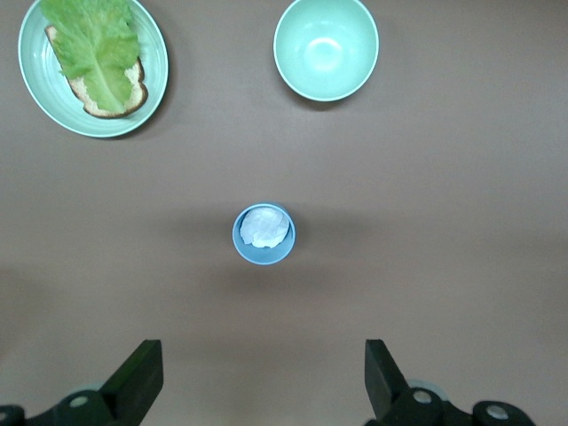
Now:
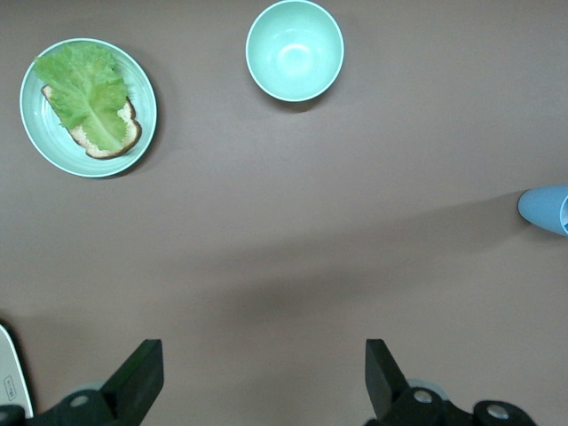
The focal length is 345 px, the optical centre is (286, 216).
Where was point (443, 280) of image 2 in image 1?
[425, 308]
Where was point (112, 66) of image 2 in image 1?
[127, 20]
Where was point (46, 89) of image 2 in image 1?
[50, 29]
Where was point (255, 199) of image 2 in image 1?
[253, 191]
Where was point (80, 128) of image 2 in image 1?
[81, 80]
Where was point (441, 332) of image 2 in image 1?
[412, 358]
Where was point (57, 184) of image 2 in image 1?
[47, 134]
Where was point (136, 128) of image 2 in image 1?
[142, 92]
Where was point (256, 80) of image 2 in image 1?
[279, 67]
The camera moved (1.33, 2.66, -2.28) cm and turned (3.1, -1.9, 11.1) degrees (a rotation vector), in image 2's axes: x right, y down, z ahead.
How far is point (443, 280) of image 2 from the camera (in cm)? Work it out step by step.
In image 1: (425, 308)
Lens distortion: small
Without the rotation = (425, 308) rotated by (-3.1, 1.9, -11.1) degrees = (458, 299)
Shift in y = 299 − 280 = 19 px
Pixels from centre = 299 − 216 = 83 px
Depth = (focal length × move down − pixels from centre × move ahead) / shift = (345 × 2.66 − 83 × (-2.28)) / 19 = (917.7 − (-189.24)) / 19 = 1106.94 / 19 = 58.3 cm
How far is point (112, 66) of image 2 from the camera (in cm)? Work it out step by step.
In image 1: (127, 20)
Lens distortion: small
Without the rotation = (127, 20) rotated by (-3.1, 1.9, -11.1) degrees = (113, 78)
Shift in y = 78 − 66 = 12 px
Pixels from centre = 78 − 216 = -138 px
Depth = (focal length × move down − pixels from centre × move ahead) / shift = (345 × 2.66 − (-138) × (-2.28)) / 12 = (917.7 − 314.64) / 12 = 603.06 / 12 = 50.3 cm
